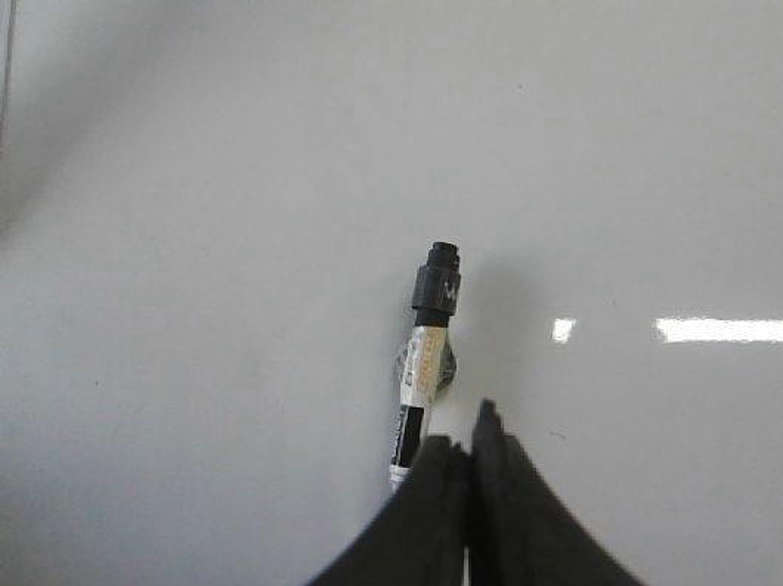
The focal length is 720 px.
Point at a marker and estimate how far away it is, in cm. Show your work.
Pixel: (438, 279)
Edges: (404, 363), (443, 369)
Size in the image = sqrt((443 - 404)^2 + (369 - 363)^2) = 39 px
True size ≈ 1.9 cm
Depth = focal length * true size / size in the image = 720 * 1.9 / 39 = 35.1 cm
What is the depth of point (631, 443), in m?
0.359
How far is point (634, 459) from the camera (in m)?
0.358
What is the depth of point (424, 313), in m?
0.342
